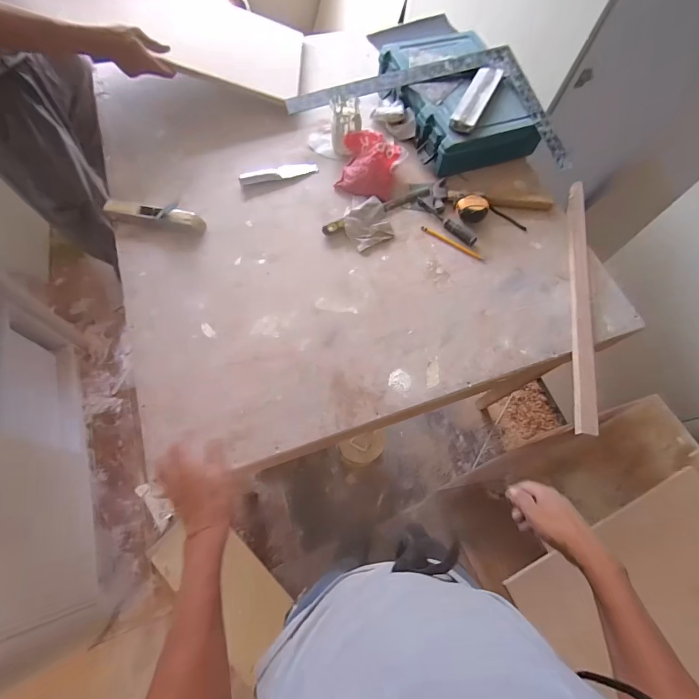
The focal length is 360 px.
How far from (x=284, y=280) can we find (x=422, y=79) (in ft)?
2.116

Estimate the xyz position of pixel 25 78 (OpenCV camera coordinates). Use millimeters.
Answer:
(-823, -690, 927)

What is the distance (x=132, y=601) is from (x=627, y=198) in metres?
2.018

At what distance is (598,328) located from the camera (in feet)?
2.568

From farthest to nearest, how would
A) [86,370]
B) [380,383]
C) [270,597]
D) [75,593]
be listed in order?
[86,370], [75,593], [270,597], [380,383]

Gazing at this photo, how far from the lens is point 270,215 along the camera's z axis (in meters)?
0.867

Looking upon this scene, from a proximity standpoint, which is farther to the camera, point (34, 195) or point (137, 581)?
point (137, 581)

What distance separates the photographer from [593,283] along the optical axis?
818 millimetres

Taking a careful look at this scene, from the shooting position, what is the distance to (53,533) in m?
1.132

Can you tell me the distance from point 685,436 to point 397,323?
0.773 metres

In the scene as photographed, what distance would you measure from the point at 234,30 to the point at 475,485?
58.48 inches

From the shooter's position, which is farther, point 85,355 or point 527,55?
point 85,355

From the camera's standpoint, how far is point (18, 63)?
0.910m

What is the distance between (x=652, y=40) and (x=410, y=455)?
1.379m

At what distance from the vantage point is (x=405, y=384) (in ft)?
2.350

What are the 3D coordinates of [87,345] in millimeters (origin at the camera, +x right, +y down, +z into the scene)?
(-1096, -18, 1527)

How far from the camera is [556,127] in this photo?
1216mm

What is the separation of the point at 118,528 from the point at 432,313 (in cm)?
126.7

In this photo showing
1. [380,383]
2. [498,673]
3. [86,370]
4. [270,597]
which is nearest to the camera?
[498,673]

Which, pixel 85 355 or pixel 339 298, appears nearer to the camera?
pixel 339 298

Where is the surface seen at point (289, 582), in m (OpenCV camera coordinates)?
(-0.199, 0.779, 1.220)

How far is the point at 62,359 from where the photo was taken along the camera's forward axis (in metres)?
1.333

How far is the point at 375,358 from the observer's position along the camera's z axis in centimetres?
73.7
